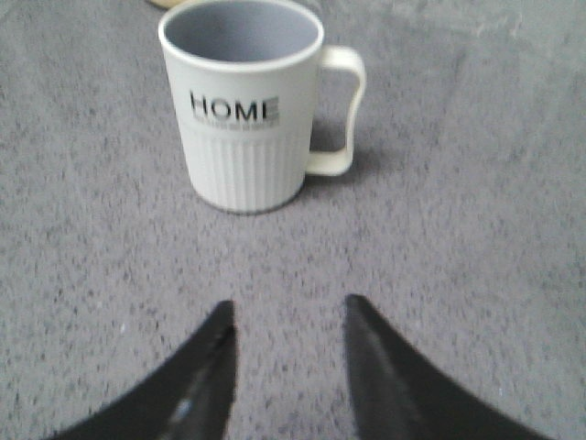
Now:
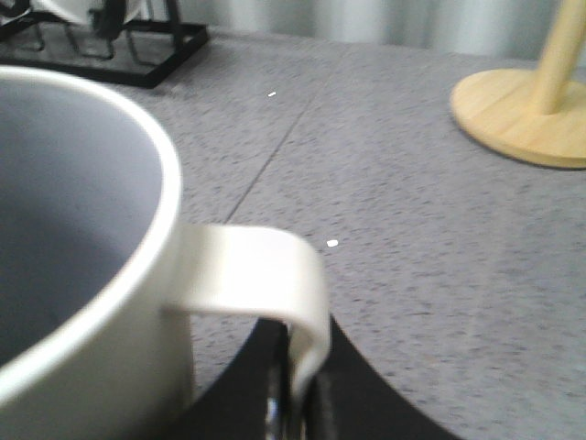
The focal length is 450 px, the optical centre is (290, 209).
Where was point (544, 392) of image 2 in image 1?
[155, 114]
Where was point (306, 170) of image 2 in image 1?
[21, 39]
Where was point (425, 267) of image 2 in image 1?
[100, 76]
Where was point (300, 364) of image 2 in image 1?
moved
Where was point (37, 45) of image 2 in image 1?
out of view
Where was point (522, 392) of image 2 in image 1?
[143, 116]
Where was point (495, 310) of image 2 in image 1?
[138, 87]
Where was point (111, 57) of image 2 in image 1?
out of view
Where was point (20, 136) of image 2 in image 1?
out of view
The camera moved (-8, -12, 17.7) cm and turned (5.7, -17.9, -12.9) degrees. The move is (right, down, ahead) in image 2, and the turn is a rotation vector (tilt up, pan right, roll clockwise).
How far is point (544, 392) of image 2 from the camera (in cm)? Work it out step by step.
Same point in image 1: (155, 114)
Lens distortion: small
With the camera's turn undone = (155, 114) rotated by (-5.7, 17.9, 12.9) degrees = (318, 152)
Shift in y = 152 - 392 = -240 px
Pixels from centre = 152 - 209 = -57 px
Depth = (focal length × move down - pixels from centre × move ahead) / shift = (450 × (-12) - (-57) × 17.7) / (-240) = (-5400 - (-1008.9)) / (-240) = -4391.1 / (-240) = 18.3 cm
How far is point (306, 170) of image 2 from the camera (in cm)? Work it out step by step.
Same point in image 1: (21, 39)
Lens distortion: small
With the camera's turn undone = (21, 39) rotated by (-5.7, 17.9, 12.9) degrees = (223, 70)
Shift in y = 70 - 170 = -100 px
Pixels from centre = 70 - 209 = -139 px
Depth = (focal length × move down - pixels from centre × move ahead) / shift = (450 × (-12) - (-139) × 17.7) / (-100) = (-5400 - (-2460.3)) / (-100) = -2939.7 / (-100) = 29.4 cm
